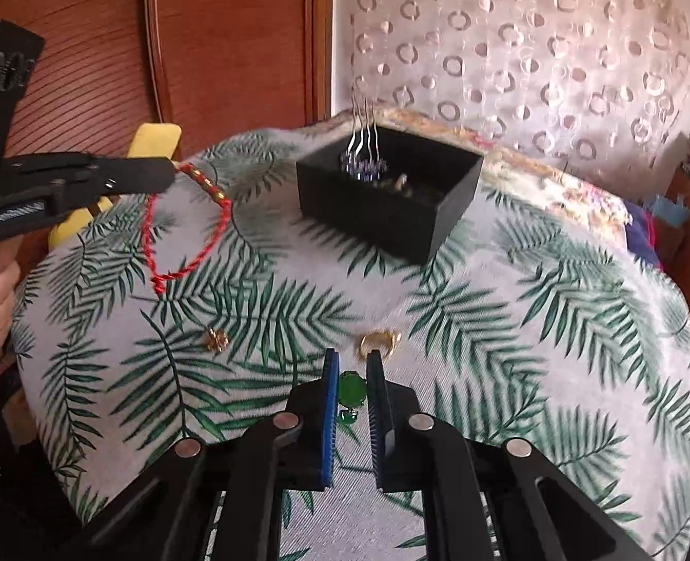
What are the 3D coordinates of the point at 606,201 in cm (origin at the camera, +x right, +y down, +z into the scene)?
(106.0, -32.6, 93.0)

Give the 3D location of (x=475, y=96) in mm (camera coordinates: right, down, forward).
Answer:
(821, -1171, 1632)

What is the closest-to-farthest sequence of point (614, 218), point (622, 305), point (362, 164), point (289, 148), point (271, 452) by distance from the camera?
point (271, 452) < point (622, 305) < point (362, 164) < point (289, 148) < point (614, 218)

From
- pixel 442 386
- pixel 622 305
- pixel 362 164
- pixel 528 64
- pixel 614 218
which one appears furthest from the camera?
pixel 528 64

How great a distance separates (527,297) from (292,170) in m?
0.29

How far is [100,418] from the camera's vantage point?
0.14 meters

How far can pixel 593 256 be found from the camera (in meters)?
0.25

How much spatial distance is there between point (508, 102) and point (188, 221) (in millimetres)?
2004

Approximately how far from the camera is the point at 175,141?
0.59 meters

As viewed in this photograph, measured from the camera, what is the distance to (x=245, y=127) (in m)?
1.04

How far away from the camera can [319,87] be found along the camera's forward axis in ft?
4.21

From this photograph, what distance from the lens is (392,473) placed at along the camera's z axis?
0.07 meters

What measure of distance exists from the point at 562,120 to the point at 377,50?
1297 millimetres

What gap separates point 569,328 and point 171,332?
293mm

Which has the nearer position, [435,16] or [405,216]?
[405,216]

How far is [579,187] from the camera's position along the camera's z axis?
98.9cm

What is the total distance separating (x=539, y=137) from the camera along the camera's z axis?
156.5 centimetres

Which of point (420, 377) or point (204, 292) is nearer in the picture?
point (420, 377)

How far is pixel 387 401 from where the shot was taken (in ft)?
0.29

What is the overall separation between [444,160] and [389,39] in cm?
203.5

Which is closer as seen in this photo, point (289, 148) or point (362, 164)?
point (362, 164)

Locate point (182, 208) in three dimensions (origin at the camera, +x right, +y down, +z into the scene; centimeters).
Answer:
(-17.8, -7.9, 30.8)
